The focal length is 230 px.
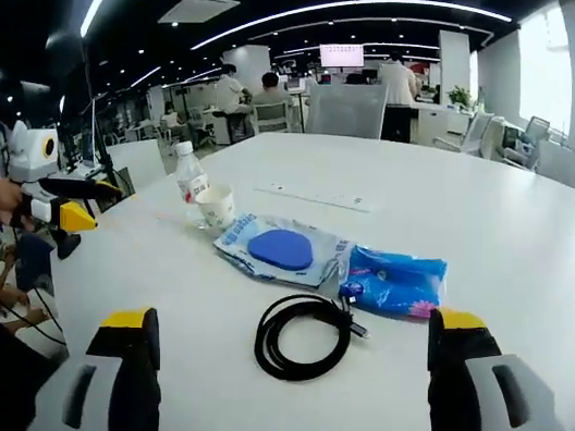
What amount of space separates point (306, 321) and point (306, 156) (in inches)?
25.33

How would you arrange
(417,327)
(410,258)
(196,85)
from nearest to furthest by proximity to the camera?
1. (417,327)
2. (410,258)
3. (196,85)

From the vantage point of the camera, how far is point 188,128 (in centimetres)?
417.3

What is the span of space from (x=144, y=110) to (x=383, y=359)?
662.6 centimetres

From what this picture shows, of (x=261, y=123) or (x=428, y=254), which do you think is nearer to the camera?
(x=428, y=254)

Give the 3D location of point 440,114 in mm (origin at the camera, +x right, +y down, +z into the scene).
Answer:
(1914, -1251, 2223)

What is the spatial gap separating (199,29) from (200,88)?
1.769m

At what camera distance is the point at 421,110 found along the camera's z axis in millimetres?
2309

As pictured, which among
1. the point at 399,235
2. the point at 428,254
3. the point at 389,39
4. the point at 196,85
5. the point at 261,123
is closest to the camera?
the point at 428,254

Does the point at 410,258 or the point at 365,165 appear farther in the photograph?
the point at 365,165

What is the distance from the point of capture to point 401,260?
26.5cm

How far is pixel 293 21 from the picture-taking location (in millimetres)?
3731

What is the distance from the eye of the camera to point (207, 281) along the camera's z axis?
1.103 feet

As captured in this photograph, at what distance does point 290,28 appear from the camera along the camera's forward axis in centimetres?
406.6

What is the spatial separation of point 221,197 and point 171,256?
151 mm

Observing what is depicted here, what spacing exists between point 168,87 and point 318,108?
546.4 cm

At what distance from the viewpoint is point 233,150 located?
995mm

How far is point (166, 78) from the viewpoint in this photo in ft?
15.506

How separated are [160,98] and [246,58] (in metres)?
2.395

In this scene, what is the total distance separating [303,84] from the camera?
10.930 feet

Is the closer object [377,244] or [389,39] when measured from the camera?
[377,244]

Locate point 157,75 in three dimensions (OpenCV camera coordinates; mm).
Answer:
(-3453, -3680, 4558)

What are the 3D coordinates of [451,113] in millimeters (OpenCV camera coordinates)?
(2055, -1266, 2148)
